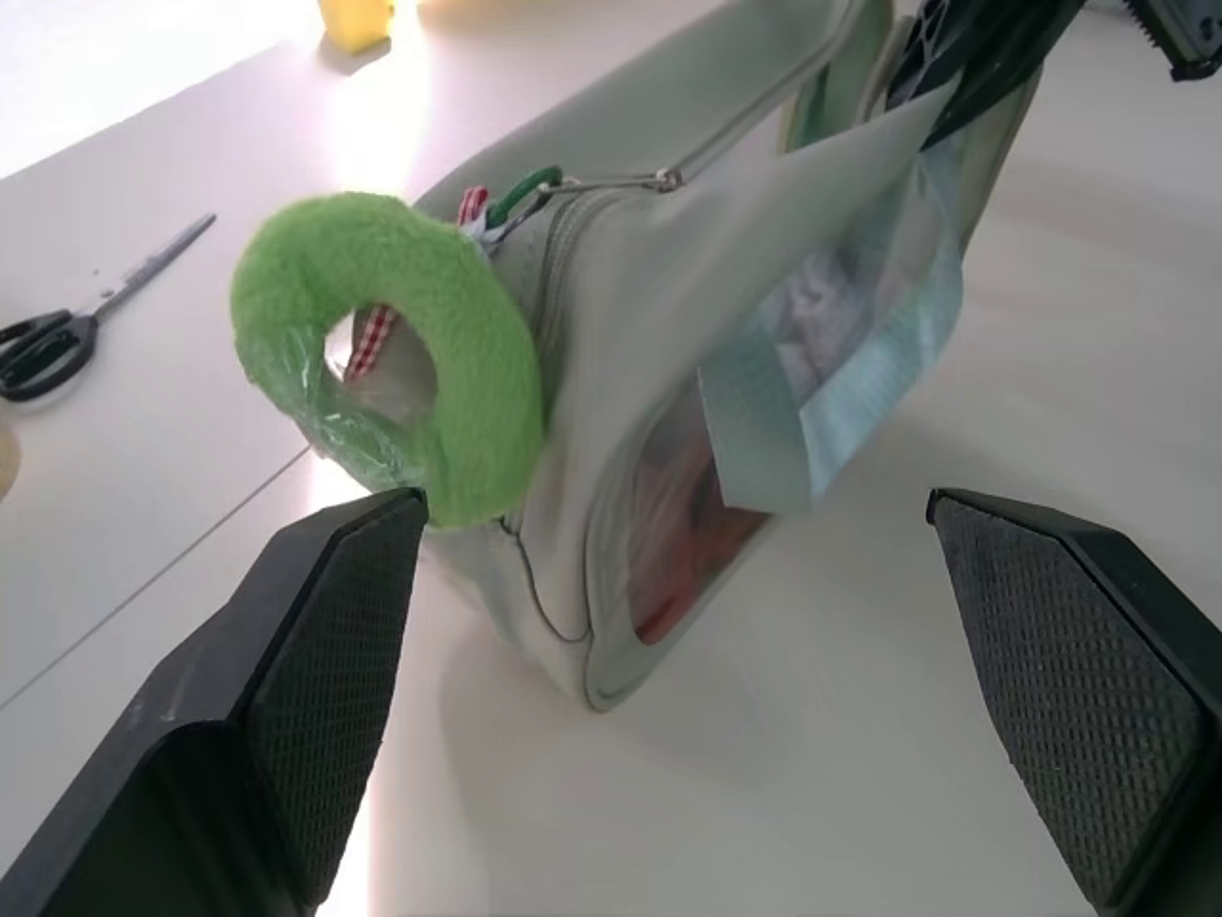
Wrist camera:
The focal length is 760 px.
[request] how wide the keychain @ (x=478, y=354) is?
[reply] around 8.0 centimetres
